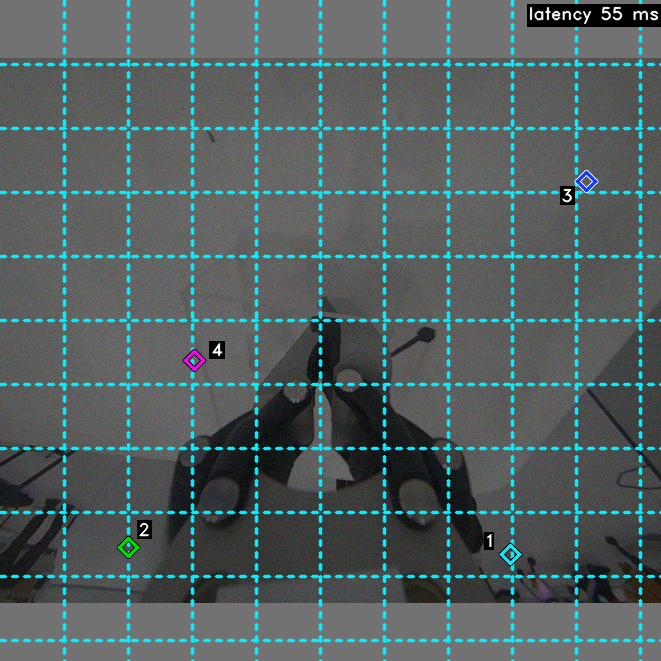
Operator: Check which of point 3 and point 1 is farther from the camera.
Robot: Point 1 is the farther one.
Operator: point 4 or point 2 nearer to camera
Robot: That's point 4.
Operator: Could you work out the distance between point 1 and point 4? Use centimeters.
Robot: About 372.0 cm, straight-line.
